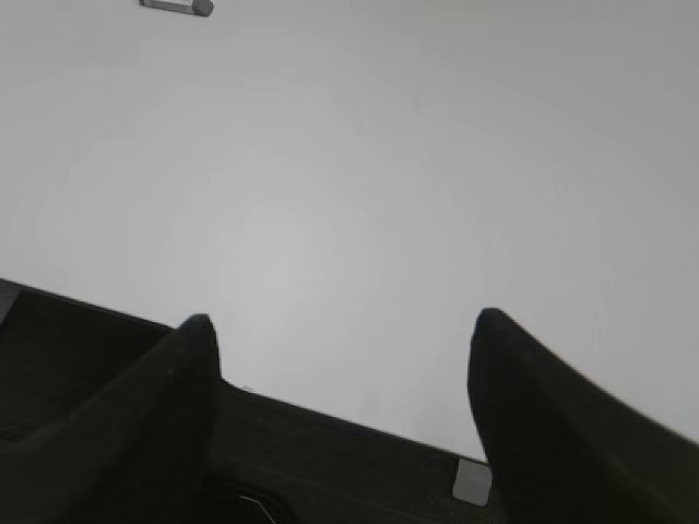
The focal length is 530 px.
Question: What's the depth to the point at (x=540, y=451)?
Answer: about 8.5 cm

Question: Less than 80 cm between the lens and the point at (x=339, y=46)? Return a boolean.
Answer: true

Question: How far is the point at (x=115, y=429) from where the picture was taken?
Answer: about 7.6 cm

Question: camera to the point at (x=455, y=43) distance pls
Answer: about 43.1 cm

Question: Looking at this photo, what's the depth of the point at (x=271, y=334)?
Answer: about 32.7 cm

